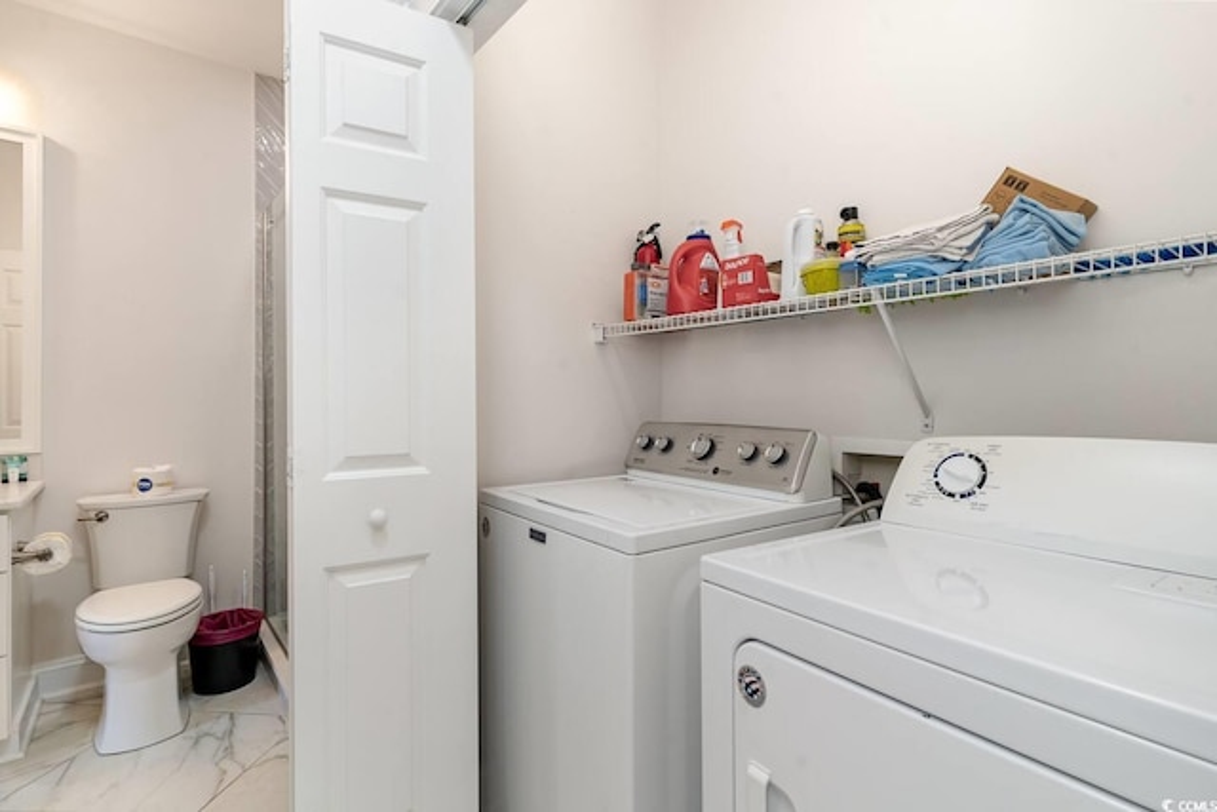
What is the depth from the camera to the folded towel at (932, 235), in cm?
125.3
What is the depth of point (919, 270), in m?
1.29
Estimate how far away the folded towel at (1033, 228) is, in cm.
117.7
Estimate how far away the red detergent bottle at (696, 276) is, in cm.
192.4
